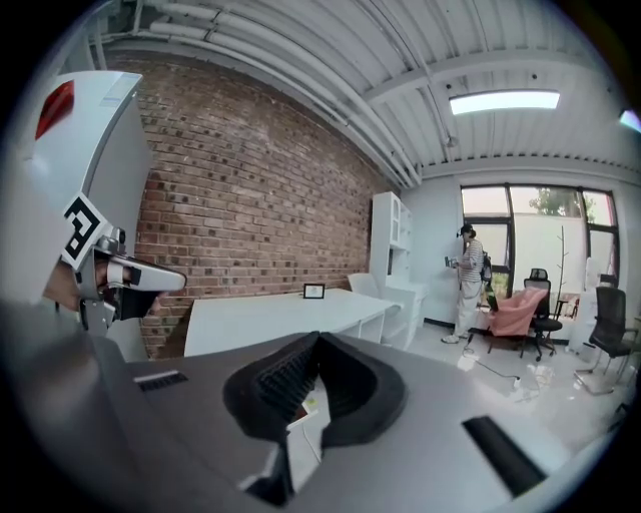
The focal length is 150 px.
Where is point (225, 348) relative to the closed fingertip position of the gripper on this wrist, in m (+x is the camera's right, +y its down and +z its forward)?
(-0.303, 0.241, 0.289)

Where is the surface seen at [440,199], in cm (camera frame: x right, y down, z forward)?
(217.9, -105.9, 227.3)

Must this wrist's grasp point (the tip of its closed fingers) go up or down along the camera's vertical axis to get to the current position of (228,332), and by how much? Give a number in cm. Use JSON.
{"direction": "down", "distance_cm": 23.7}

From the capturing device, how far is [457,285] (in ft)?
6.67

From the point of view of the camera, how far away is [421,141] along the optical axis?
1.77 metres

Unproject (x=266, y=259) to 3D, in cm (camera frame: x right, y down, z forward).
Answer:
(-39.3, 1.3, 103.8)

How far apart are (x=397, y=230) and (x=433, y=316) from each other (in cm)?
178.4

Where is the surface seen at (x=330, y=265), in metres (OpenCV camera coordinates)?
(0.078, 0.077, 1.476)

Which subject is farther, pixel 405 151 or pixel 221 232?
pixel 405 151

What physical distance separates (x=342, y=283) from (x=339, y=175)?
1.16 m

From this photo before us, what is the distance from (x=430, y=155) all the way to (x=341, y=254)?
2509 mm

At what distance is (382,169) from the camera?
2.19 metres

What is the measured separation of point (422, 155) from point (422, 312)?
2.75 metres

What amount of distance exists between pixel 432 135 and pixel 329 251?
2371mm

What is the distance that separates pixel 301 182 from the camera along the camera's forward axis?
1.19 meters

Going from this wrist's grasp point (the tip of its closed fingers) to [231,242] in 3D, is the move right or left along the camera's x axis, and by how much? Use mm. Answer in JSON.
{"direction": "left", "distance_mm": 561}

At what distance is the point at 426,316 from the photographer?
7.676 ft

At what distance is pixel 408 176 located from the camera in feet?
7.29

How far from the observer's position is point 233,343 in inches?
17.06

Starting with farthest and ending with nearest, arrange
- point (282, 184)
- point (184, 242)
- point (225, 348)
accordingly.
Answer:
point (282, 184), point (184, 242), point (225, 348)

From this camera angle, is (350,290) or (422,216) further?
(422,216)

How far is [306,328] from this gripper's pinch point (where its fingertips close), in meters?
0.58

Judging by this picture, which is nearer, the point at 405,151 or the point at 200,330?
the point at 200,330

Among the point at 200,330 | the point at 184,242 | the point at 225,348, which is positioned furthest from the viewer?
the point at 184,242

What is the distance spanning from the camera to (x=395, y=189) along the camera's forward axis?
8.411 ft

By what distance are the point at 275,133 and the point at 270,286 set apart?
1199mm

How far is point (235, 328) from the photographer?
53.4cm
